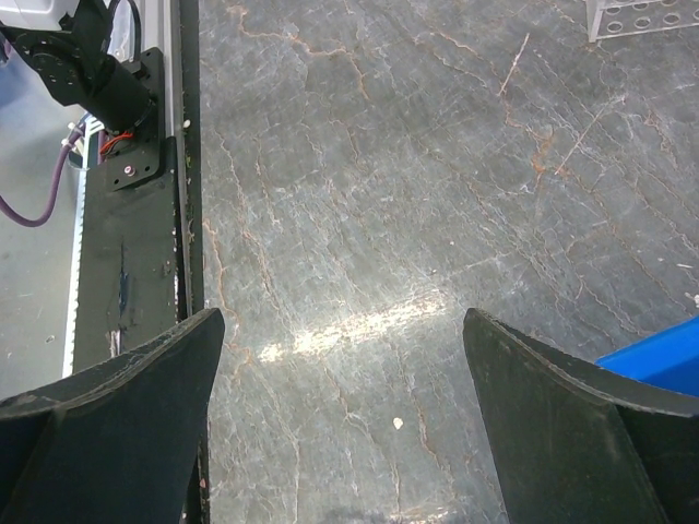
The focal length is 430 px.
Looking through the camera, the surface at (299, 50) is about 45.5 cm away.
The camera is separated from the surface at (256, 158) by 41.9 cm.
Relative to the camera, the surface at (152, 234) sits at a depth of 42.1 cm.
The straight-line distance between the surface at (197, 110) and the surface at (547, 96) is 36.0 cm.
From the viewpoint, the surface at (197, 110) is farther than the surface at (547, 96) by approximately 13.6 cm.
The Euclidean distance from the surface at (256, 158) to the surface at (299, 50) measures 13.6 cm.
